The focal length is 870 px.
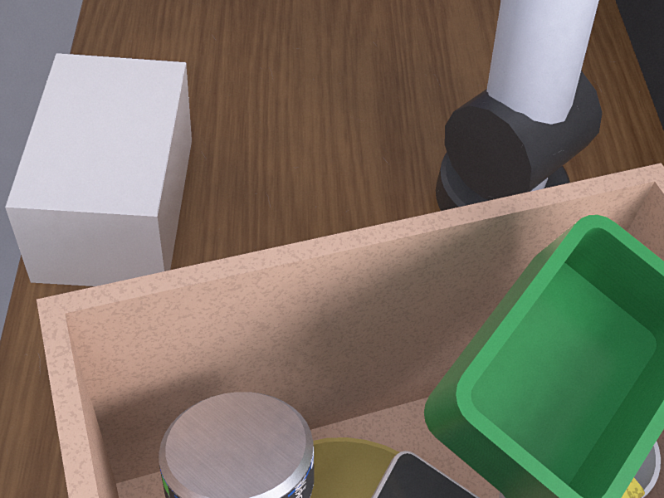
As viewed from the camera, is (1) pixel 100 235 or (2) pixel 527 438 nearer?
(2) pixel 527 438

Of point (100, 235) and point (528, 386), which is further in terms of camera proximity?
point (100, 235)

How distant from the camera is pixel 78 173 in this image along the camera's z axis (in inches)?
26.21

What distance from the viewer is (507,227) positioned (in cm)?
52.0

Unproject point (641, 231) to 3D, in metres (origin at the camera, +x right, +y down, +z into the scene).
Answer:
(0.199, -0.011, 0.558)

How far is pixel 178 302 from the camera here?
46.9 centimetres

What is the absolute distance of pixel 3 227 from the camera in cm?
187.8

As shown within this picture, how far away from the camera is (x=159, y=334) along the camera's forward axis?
48.7cm

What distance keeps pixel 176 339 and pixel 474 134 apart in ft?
1.09

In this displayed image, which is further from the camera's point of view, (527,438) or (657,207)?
(657,207)

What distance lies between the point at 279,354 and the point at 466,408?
0.533 ft

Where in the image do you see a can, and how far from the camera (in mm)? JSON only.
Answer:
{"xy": [238, 450], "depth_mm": 473}

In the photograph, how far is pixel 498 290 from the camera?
1.893 ft

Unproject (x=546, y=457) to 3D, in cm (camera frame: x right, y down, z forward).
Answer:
(11.7, 11.4, 47.4)

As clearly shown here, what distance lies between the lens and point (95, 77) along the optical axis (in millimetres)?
733

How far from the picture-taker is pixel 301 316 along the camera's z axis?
52.2 centimetres

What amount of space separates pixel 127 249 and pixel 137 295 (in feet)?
0.76

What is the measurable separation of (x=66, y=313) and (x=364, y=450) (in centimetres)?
25.0

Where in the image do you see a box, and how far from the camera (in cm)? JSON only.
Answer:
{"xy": [103, 171], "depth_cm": 66.9}
